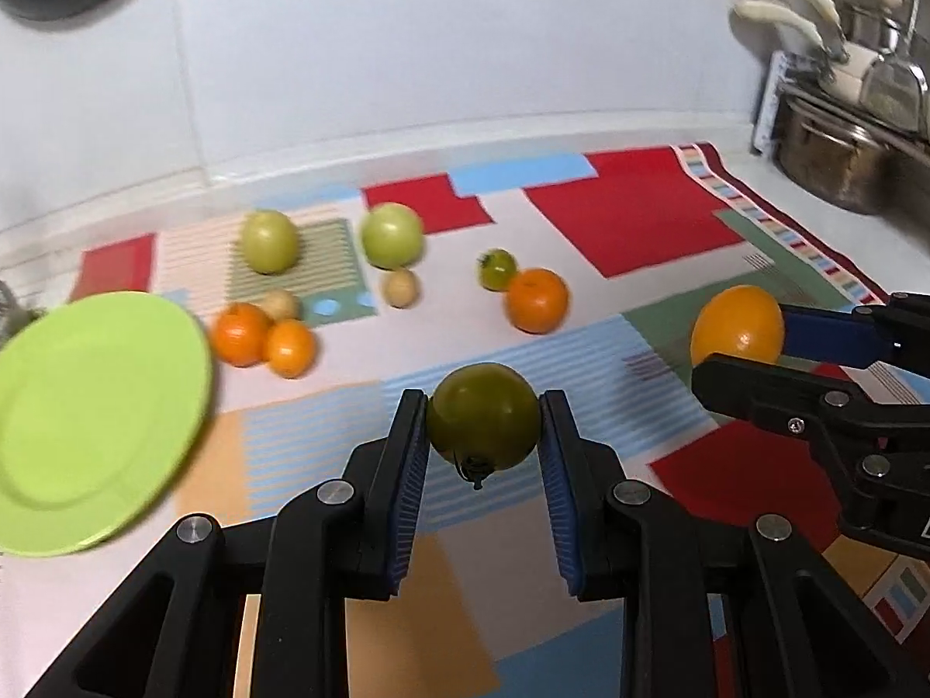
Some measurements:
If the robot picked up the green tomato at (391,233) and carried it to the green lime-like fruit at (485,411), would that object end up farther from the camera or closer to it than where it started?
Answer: Closer.
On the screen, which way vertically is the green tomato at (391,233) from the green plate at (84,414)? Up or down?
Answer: Up.
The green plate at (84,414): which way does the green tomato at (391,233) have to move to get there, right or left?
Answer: Left.
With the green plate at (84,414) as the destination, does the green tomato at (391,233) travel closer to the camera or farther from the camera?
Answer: Closer.
